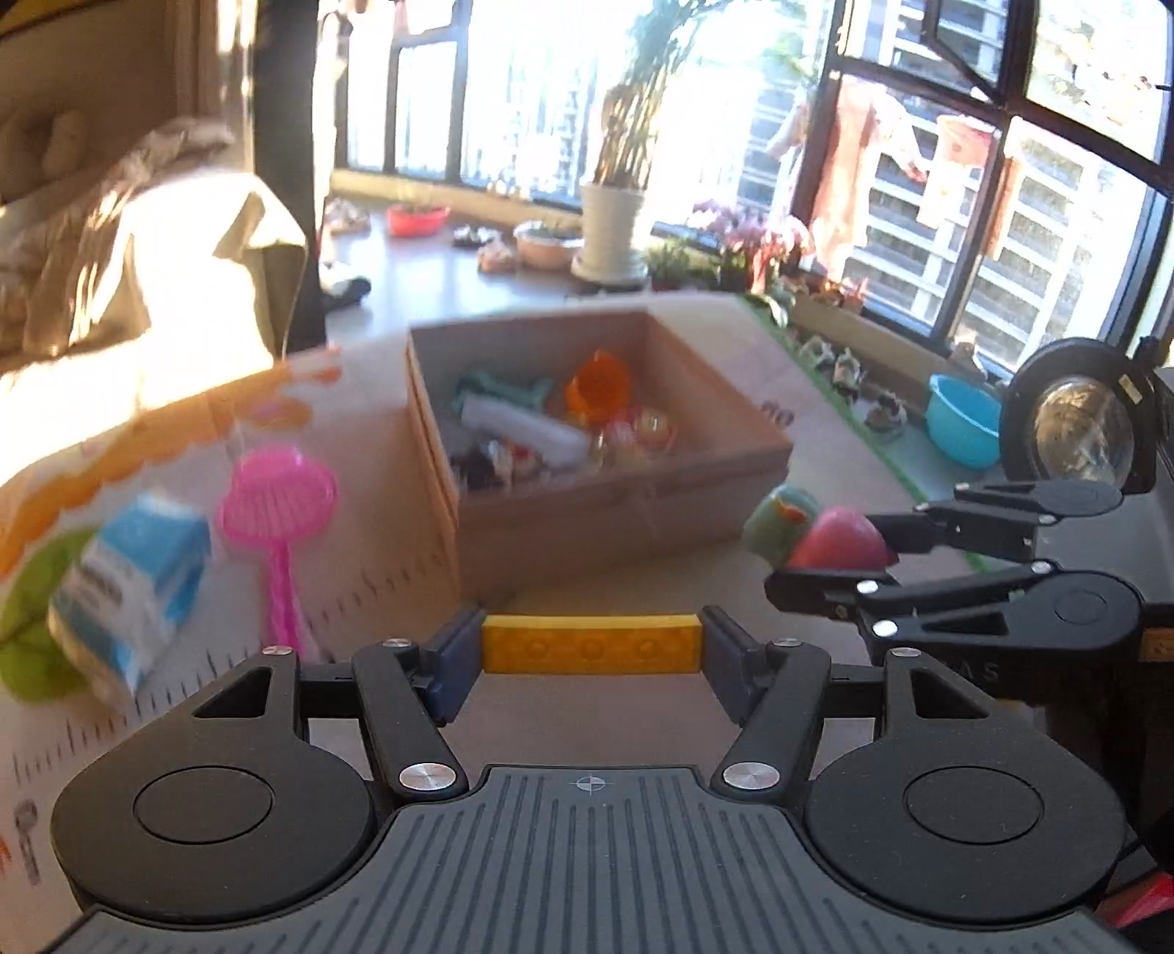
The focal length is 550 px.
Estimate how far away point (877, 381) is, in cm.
180.1
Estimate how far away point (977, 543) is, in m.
0.196
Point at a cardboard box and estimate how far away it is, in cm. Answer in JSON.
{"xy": [569, 525], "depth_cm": 26.0}
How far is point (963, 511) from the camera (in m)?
0.201
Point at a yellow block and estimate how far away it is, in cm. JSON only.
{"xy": [515, 643], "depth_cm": 12.8}
